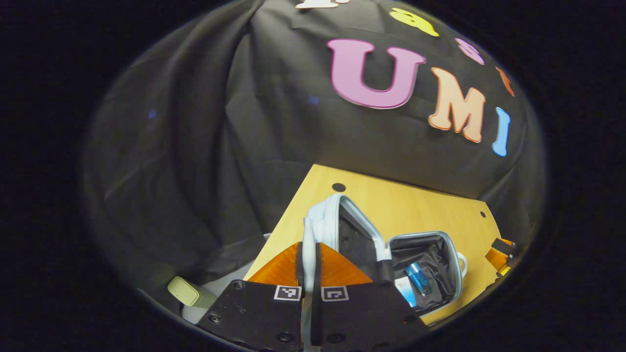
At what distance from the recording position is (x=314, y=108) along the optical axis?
0.511 metres

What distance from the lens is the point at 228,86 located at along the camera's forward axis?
1.456 ft

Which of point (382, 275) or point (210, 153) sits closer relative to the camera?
point (382, 275)

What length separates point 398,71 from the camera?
0.318m

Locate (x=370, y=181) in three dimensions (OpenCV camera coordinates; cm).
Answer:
(24.7, 1.7, 62.4)

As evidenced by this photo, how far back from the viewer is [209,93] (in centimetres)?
40.1

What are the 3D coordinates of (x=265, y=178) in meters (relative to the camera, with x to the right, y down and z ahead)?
(-0.233, 0.004, 0.760)

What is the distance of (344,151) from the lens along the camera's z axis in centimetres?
61.4

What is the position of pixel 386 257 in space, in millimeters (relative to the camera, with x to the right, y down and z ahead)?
(163, 199, 274)

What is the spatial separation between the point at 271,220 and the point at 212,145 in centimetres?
66.5

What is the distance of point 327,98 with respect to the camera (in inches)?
18.67

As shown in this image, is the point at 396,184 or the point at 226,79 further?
the point at 396,184

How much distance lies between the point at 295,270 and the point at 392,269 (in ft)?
0.942

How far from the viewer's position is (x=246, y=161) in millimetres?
671

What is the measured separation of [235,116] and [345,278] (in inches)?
25.88

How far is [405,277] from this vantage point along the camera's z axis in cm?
26.0

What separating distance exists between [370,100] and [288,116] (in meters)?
0.308

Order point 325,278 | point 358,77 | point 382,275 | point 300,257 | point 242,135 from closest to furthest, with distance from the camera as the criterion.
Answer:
point 325,278 → point 300,257 → point 382,275 → point 358,77 → point 242,135

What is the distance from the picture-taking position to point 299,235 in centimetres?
39.5

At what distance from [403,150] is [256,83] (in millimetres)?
631

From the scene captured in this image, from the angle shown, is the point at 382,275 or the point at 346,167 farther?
the point at 346,167

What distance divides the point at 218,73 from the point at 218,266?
112.9 cm

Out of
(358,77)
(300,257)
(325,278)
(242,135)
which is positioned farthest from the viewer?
(242,135)
